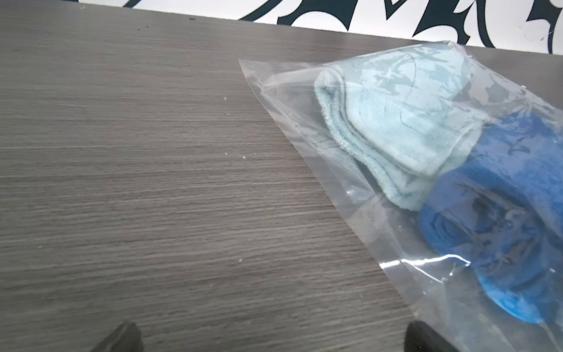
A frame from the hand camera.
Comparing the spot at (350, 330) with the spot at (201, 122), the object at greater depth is the spot at (201, 122).
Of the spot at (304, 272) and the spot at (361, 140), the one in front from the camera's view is the spot at (304, 272).
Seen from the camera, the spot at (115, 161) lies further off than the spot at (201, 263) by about 3.0 cm.
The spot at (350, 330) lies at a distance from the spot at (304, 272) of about 3.9 cm.
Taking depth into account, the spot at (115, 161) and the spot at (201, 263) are 9.7 cm apart.
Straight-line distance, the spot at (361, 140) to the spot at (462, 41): 44.5 cm.
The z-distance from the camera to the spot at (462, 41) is 52.8 cm.
